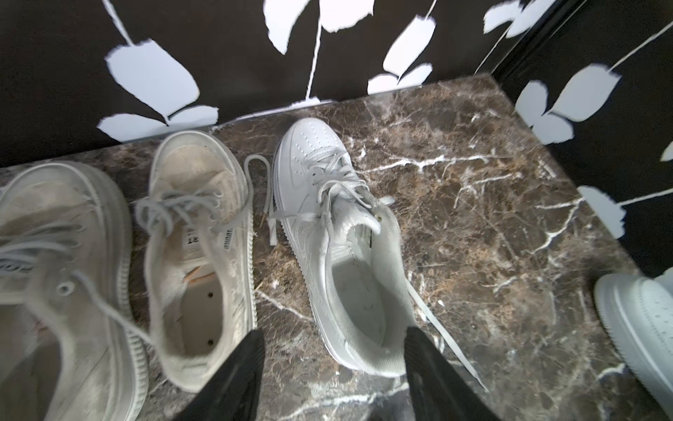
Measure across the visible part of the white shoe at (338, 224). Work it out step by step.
Actual size ~ 26.9 cm
Opposite edges: (300, 120), (395, 376)
Size in pixels = sqrt((395 - 300)**2 + (376 - 120)**2) = 273 px
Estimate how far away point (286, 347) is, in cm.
25.3
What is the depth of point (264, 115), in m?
0.368
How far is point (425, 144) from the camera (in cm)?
40.2
